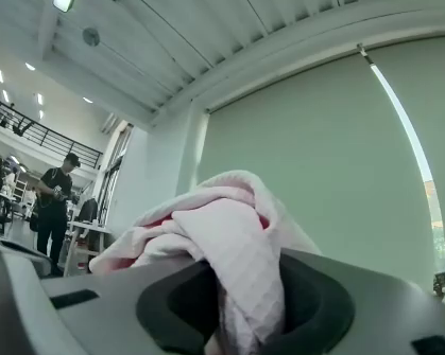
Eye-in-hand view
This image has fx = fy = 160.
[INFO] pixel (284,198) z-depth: 1005 mm
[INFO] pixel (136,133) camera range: 3124 mm
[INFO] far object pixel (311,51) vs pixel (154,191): pixel (154,191)
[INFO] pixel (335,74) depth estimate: 955 mm
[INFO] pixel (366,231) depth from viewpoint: 629 mm
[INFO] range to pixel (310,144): 974 mm
